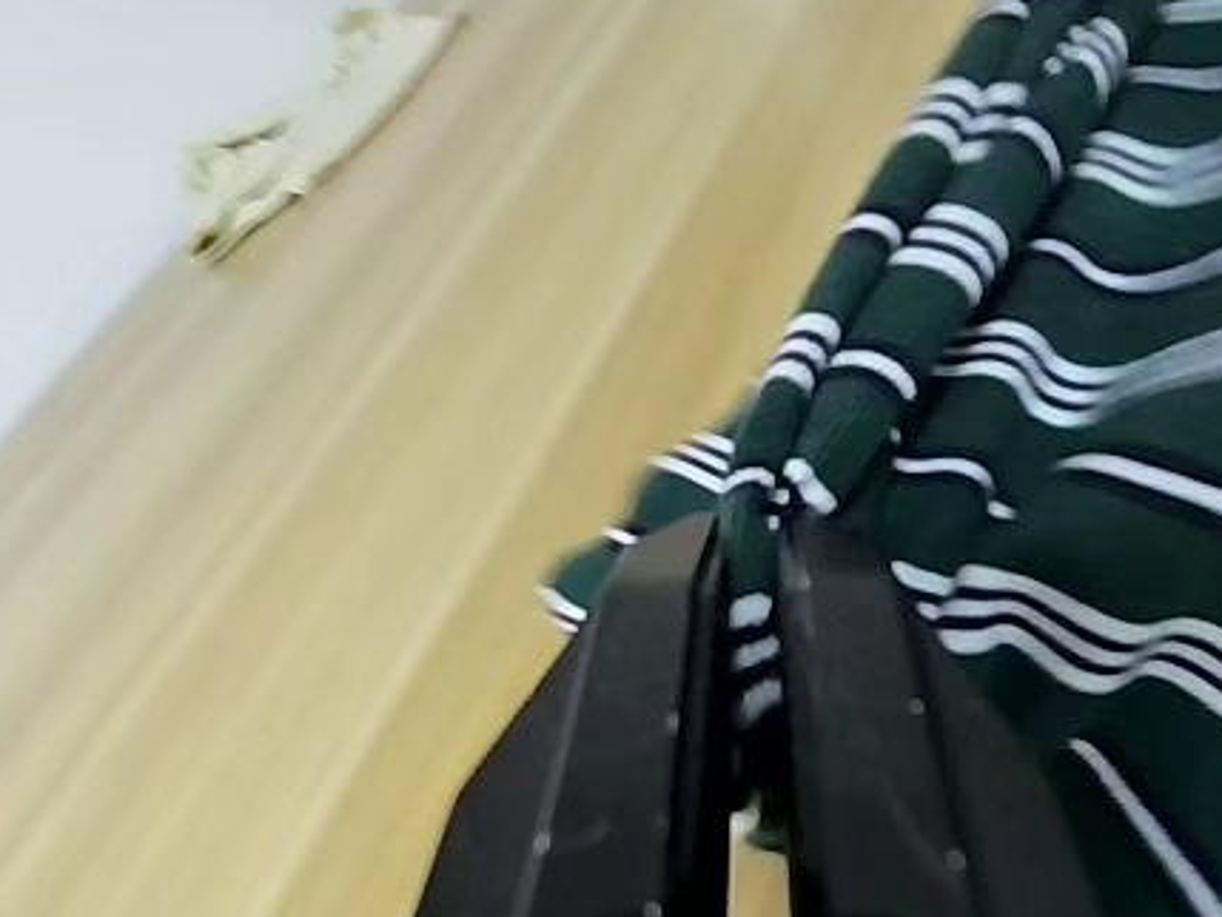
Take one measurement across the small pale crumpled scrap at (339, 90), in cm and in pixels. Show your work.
Physical size ≈ 21.8 cm
Endpoints: (191, 228), (423, 14)
Size in the image = √((423 − 191)² + (228 − 14)²) = 316 px
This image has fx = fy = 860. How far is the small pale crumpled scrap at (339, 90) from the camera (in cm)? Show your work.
Distance = focal length × physical size ÷ size in the image = 860 × 21.8 ÷ 316 = 59.3 cm
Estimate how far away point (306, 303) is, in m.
0.408
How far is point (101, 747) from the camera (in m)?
0.259
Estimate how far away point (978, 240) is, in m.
0.150
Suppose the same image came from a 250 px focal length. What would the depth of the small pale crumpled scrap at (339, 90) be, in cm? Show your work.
Distance = focal length × physical size ÷ size in the image = 250 × 21.8 ÷ 316 = 17.2 cm
